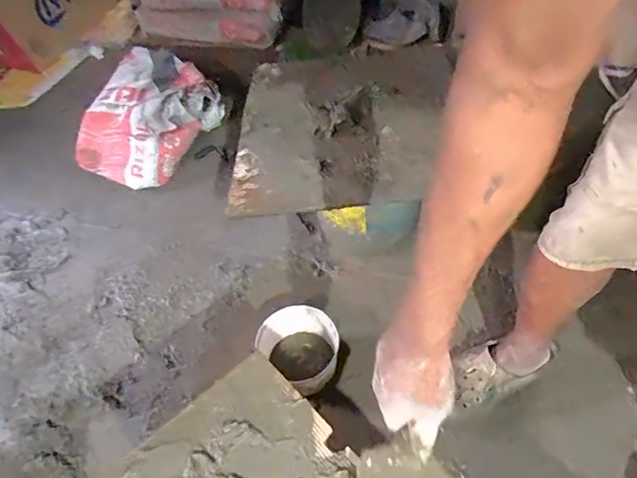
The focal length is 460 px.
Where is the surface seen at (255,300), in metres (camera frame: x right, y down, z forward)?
(-0.152, 0.149, 1.118)

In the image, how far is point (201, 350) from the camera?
1047 mm

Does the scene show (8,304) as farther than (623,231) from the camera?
Yes

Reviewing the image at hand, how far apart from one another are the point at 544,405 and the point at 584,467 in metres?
0.13

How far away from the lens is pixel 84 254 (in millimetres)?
1268

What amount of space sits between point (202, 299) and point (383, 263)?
0.45m

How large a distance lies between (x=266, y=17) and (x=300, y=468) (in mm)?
1698

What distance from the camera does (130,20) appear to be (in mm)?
2082

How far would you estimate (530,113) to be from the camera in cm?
32.5

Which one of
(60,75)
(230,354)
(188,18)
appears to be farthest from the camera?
(60,75)

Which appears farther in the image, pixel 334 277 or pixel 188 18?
pixel 188 18

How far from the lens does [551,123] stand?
1.074ft

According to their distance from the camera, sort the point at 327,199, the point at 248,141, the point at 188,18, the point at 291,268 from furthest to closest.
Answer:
the point at 188,18
the point at 291,268
the point at 248,141
the point at 327,199

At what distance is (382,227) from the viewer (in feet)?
3.55

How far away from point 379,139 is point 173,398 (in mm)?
688

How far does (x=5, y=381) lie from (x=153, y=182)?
648mm

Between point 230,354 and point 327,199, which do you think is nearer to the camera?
point 327,199

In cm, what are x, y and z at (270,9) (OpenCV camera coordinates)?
(-18.6, -88.2, 176.9)

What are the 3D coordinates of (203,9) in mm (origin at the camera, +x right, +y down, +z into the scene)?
(-458, -910, 1832)

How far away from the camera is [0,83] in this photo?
2017 mm

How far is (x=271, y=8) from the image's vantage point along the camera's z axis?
1.76 meters

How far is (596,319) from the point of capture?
1.03 meters

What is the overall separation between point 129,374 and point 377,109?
0.79m
